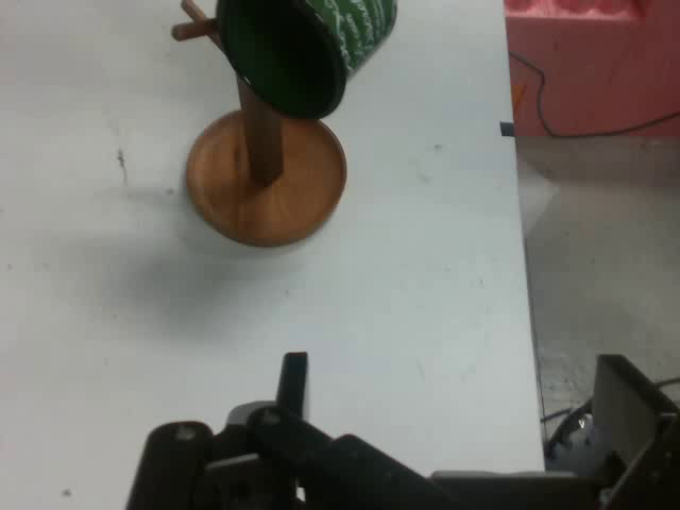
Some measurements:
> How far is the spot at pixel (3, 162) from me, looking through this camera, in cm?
62.2 centimeters
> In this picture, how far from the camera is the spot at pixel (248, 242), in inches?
23.1 inches
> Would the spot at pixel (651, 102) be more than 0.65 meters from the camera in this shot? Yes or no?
Yes
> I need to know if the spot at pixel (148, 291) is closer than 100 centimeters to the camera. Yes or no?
Yes
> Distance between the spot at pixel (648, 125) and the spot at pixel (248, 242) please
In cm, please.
107.9 centimeters
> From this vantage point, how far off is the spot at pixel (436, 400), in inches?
20.9 inches
